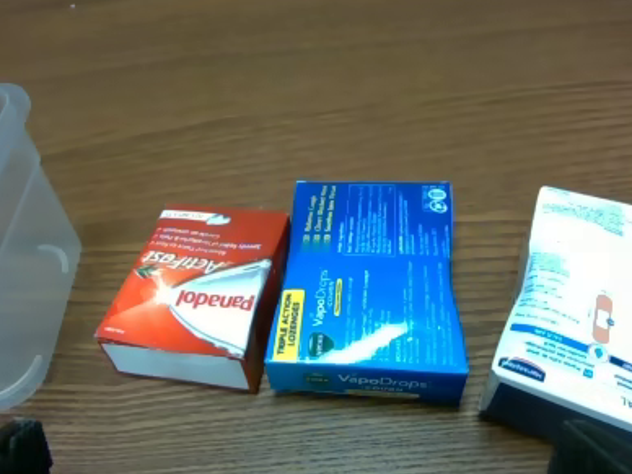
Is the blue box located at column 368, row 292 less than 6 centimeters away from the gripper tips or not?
No.

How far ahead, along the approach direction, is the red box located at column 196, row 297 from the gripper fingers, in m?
Approx. 0.137 meters.

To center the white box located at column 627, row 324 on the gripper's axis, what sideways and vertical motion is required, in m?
Right: 0.126 meters / down: 0.034 meters.

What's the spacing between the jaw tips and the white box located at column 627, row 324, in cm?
Approx. 16.3 centimeters.

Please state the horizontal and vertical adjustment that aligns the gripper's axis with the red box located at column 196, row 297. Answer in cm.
Left: 4.4 centimeters / down: 4.4 centimeters.

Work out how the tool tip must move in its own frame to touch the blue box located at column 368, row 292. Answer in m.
Right: 0.033 meters / down: 0.038 meters / forward: 0.131 meters.

